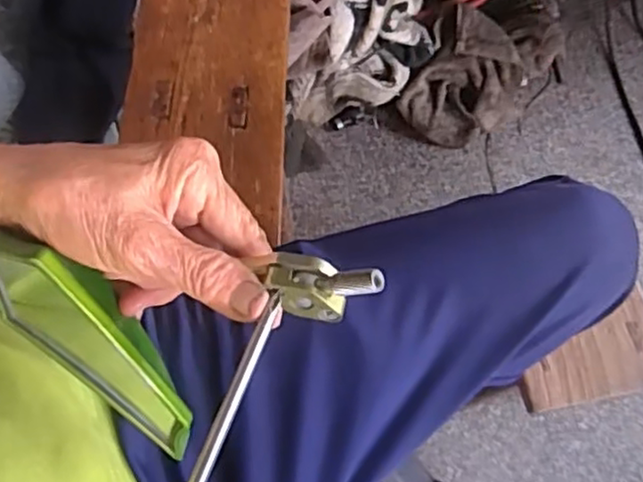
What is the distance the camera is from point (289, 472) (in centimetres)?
41.9

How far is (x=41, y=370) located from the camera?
1.211 feet

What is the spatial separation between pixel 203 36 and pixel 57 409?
1.256 ft

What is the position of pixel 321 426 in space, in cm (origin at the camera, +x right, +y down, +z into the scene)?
(-0.3, 11.1, 42.1)

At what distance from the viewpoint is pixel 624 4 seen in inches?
46.28

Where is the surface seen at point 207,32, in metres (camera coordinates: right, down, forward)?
(-0.110, -0.197, 0.615)

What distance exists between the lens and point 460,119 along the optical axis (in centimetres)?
103.8

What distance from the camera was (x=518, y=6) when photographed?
1109 millimetres

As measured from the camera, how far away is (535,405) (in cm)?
78.5

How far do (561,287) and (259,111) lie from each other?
0.965 ft

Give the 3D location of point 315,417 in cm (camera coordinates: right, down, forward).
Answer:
(-0.7, 10.6, 42.1)

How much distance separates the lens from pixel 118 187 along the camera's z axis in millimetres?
265

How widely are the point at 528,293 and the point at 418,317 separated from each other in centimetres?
6.5

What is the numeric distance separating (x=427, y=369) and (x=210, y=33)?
373mm

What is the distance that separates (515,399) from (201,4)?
67.6 cm

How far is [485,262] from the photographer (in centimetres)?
41.5

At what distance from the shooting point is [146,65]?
0.600 m
